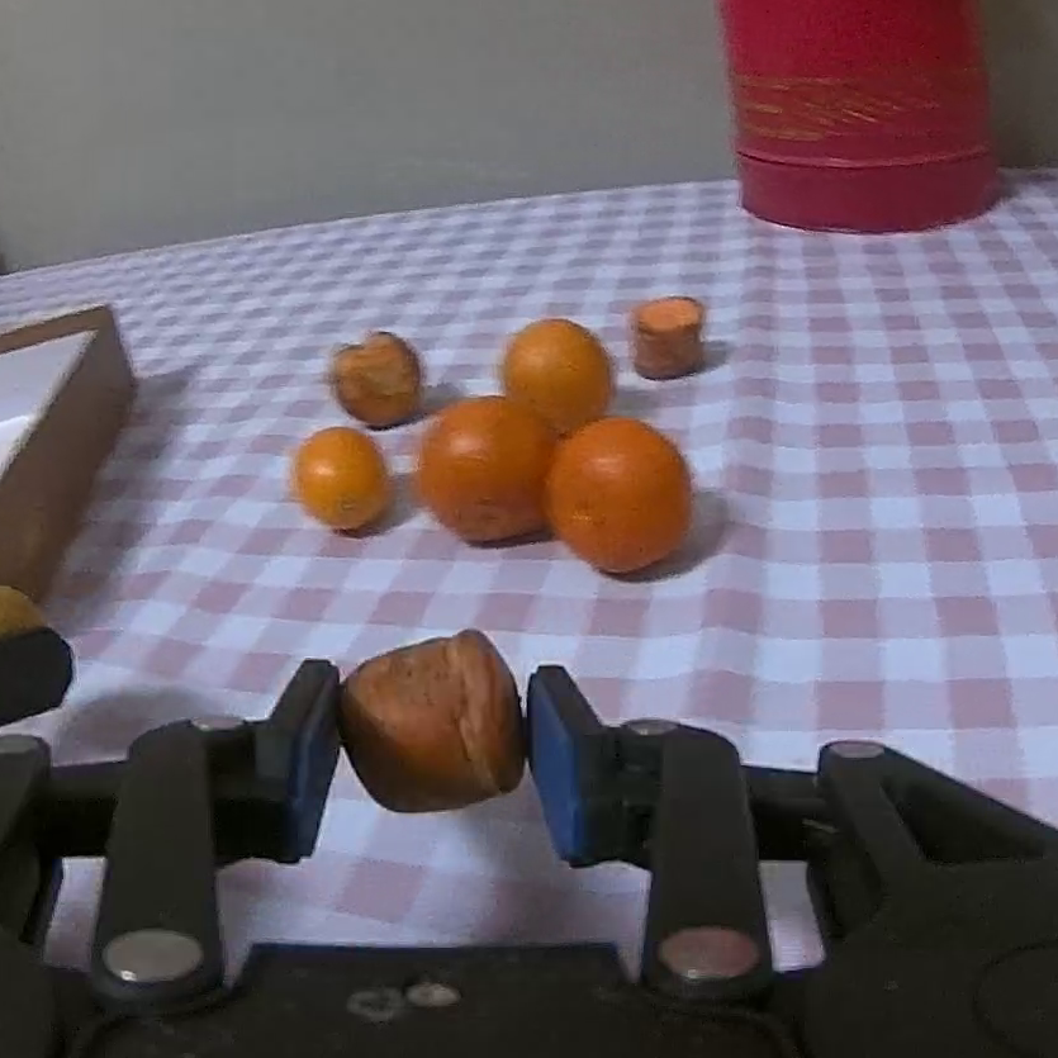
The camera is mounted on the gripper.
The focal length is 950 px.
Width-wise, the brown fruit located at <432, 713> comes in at 2.6 centimeters.
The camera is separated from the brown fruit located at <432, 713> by 12.8 centimeters.
